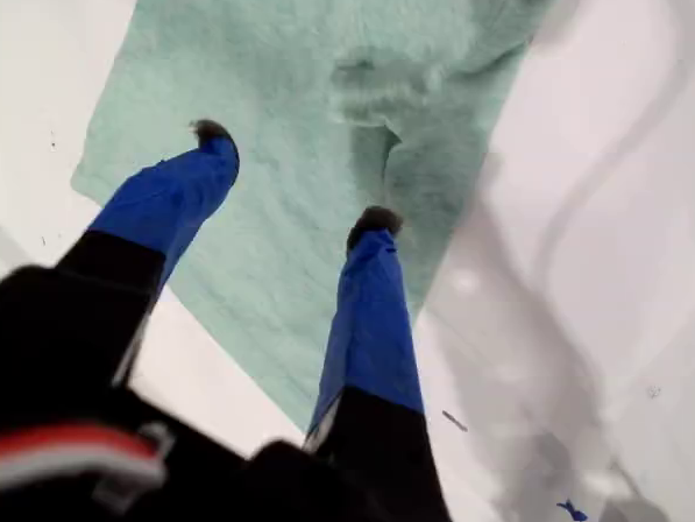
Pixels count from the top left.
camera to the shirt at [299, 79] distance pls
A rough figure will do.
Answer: Approximately 27 cm.
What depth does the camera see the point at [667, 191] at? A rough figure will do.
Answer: Approximately 23 cm.
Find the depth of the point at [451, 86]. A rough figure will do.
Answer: Approximately 25 cm.
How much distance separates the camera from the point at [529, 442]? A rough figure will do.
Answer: Approximately 29 cm.
